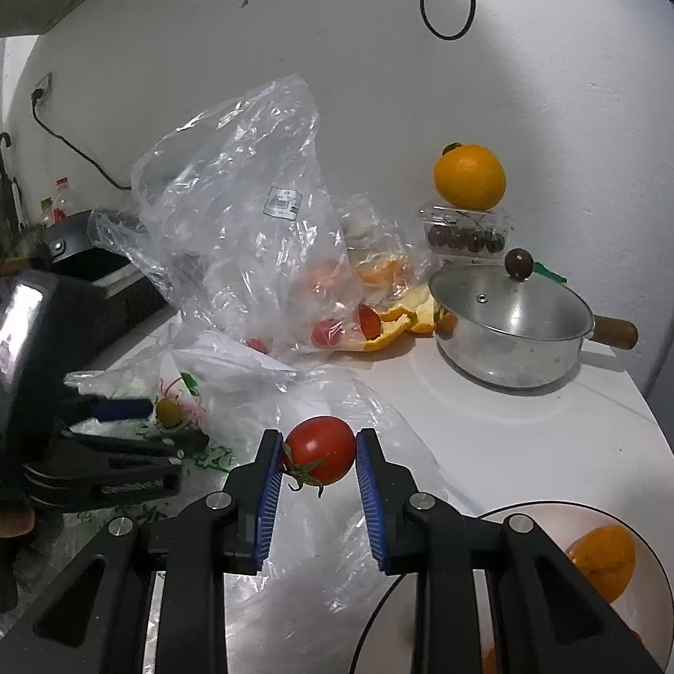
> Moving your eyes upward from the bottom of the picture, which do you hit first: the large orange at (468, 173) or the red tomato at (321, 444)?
the red tomato
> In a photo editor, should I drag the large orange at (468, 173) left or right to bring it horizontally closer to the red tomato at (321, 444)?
left
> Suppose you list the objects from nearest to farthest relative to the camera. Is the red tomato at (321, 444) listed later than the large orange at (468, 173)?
no
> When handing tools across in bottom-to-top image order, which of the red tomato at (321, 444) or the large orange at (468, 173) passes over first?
the red tomato
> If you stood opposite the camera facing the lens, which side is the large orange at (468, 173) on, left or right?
left
